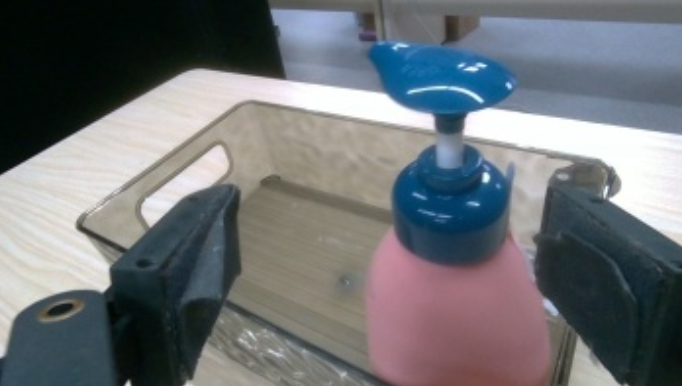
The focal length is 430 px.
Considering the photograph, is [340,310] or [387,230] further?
[387,230]

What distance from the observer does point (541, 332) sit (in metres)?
0.15

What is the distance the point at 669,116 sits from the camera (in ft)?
4.76

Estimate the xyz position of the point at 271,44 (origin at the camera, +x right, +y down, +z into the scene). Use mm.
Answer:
(-231, -496, 1405)

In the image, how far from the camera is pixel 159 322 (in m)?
0.07

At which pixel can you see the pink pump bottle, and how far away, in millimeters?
[459,318], 135 millimeters

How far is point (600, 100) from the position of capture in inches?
62.29

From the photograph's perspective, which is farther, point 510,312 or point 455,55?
point 510,312

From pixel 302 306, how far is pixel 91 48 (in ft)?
3.48

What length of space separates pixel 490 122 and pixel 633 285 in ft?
1.15

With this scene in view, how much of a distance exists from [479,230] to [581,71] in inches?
77.99

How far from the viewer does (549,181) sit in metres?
0.24

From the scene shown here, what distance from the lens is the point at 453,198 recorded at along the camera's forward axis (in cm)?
12.6

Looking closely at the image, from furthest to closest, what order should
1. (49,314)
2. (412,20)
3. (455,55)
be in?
(412,20) > (455,55) > (49,314)

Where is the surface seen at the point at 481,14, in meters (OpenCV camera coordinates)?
(0.500, -0.636, 1.486)

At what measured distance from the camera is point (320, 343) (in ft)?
0.82

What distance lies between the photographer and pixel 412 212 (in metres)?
0.13

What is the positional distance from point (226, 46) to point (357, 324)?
135.5cm
